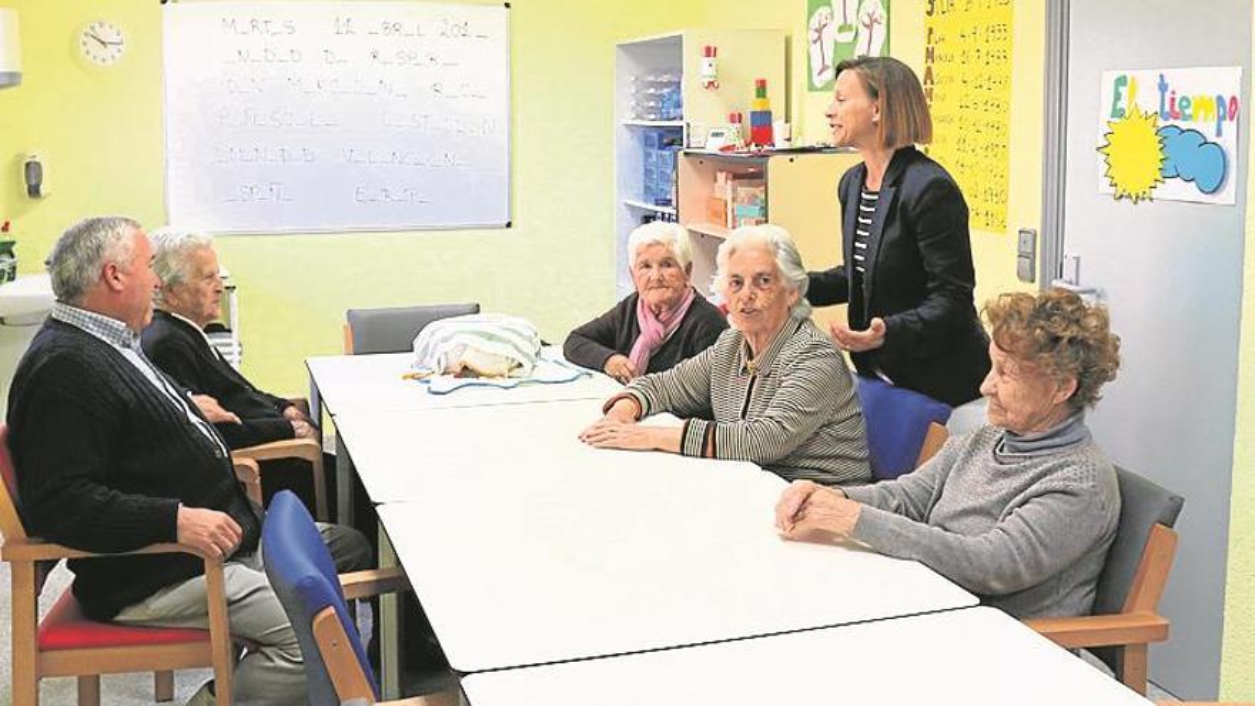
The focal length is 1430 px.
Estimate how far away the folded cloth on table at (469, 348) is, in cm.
389.8
